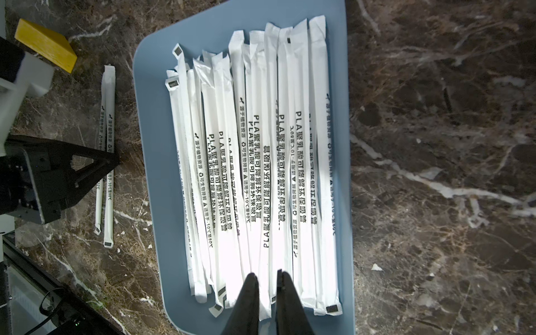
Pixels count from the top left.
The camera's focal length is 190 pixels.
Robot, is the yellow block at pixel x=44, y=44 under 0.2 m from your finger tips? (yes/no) No
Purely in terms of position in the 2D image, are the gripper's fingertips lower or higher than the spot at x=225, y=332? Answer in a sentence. In the 2D image, the gripper's fingertips appear higher than the spot at x=225, y=332.
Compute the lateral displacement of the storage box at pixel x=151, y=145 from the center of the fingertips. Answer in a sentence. The lateral move that lines the hand up with the storage box at pixel x=151, y=145 is 11.5 cm left.
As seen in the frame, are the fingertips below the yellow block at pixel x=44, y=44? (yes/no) Yes.
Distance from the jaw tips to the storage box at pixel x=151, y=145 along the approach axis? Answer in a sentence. Only counting the approach direction, the storage box at pixel x=151, y=145 is forward of the fingertip plane by 11.6 cm.
